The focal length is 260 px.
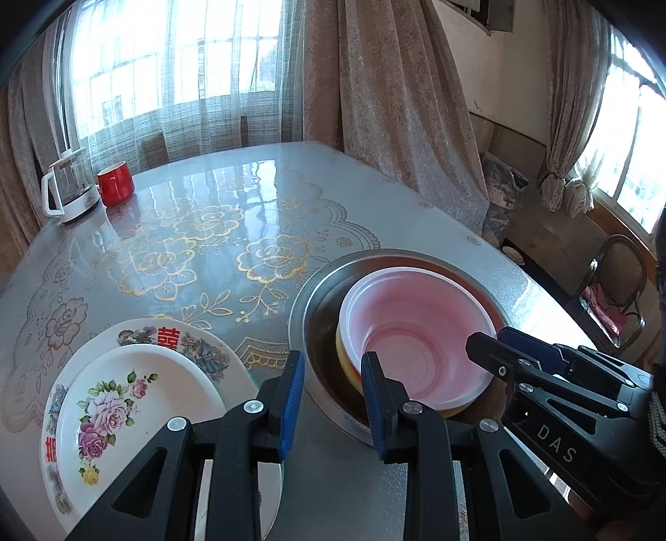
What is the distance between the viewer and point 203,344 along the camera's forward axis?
0.16 m

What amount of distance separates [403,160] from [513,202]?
125.5 cm

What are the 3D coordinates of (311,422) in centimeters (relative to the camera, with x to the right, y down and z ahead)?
(-1.3, 9.2, 16.3)

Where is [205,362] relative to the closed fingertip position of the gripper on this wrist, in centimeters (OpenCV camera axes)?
(-8.2, 1.2, 2.1)

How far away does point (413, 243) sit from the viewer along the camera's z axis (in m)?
0.34

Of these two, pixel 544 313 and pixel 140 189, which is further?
pixel 140 189

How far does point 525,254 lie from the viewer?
62.74 inches

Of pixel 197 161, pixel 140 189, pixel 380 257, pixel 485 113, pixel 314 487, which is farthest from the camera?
pixel 485 113

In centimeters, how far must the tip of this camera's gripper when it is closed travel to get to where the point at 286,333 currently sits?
9.4

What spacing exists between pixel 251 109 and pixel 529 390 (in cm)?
113.9

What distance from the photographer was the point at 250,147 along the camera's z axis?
673mm

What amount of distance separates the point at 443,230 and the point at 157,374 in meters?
0.41

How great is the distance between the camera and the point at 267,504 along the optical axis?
9.2cm

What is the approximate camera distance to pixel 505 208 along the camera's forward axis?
150.5 cm

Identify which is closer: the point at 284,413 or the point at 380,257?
the point at 284,413

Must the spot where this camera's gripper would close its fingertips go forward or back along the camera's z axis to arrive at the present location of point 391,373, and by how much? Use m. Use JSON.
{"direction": "forward", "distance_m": 0.050}

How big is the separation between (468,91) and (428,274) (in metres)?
1.94

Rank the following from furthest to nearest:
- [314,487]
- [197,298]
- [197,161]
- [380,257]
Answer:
[197,161], [197,298], [380,257], [314,487]

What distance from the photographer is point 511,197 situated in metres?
1.45

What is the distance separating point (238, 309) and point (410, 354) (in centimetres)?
15.9

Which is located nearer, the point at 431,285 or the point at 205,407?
the point at 205,407

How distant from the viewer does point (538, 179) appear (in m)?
1.29

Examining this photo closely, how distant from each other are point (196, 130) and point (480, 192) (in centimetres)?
141.2

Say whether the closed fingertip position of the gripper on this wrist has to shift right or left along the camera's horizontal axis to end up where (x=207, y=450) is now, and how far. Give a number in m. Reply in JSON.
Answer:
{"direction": "left", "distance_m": 0.039}

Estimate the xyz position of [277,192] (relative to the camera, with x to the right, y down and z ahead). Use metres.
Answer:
(-0.094, -0.174, 0.423)

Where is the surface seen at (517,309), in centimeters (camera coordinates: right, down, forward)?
(23.5, 2.3, 25.9)

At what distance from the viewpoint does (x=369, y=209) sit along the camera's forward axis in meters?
0.40
